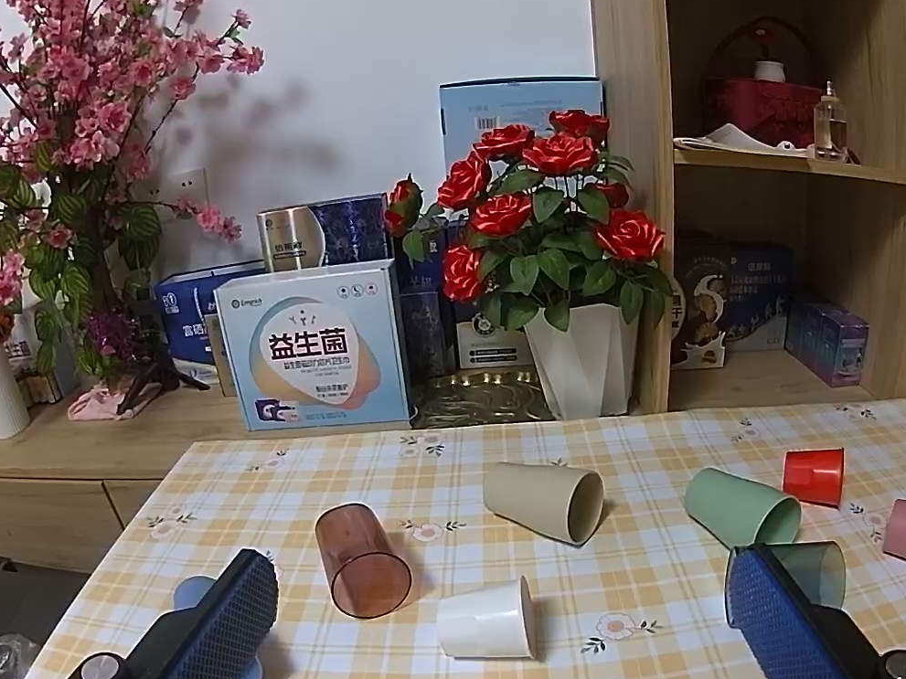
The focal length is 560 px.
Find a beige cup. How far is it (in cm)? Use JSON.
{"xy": [557, 501], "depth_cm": 49.6}
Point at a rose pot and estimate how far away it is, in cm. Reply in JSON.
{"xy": [587, 365], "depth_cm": 73.7}
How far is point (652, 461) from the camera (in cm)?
64.8
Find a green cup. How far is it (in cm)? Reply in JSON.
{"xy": [744, 514], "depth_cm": 45.4}
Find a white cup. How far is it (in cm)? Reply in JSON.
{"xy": [481, 625], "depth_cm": 37.8}
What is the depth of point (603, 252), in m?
0.626
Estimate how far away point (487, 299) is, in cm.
68.5
